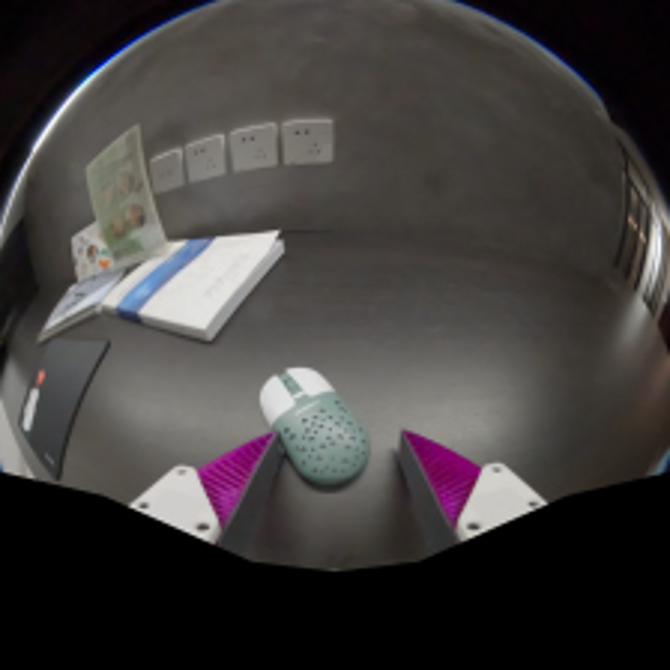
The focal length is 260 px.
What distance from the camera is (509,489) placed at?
0.233ft

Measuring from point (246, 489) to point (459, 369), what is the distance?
0.753 ft

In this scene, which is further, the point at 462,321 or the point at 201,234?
the point at 201,234

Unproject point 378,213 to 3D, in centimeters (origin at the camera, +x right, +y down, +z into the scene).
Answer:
(8.3, -23.3, 46.5)

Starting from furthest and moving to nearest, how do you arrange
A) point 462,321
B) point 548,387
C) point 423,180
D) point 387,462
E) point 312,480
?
point 423,180 → point 462,321 → point 548,387 → point 387,462 → point 312,480

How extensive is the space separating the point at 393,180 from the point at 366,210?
3.18 inches

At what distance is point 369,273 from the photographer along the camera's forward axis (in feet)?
1.26

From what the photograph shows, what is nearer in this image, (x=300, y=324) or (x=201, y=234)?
(x=300, y=324)

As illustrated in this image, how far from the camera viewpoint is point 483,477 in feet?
0.28

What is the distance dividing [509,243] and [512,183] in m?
0.15

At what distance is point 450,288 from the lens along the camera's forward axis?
1.174 feet

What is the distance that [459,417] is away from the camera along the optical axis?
0.21 meters

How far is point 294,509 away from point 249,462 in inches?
2.73

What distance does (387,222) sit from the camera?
1.564 ft

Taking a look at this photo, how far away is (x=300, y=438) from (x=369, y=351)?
13.0 centimetres

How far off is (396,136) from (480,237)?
279 millimetres

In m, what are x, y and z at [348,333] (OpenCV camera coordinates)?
(0.014, -0.001, 0.291)

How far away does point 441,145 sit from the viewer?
35.5 cm

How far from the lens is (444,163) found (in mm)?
379

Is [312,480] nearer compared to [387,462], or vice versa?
[312,480]

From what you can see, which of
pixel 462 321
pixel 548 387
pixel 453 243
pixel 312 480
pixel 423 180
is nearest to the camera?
pixel 312 480

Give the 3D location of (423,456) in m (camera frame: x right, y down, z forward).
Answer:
(0.048, 0.066, 0.126)

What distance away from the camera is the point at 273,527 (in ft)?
0.47
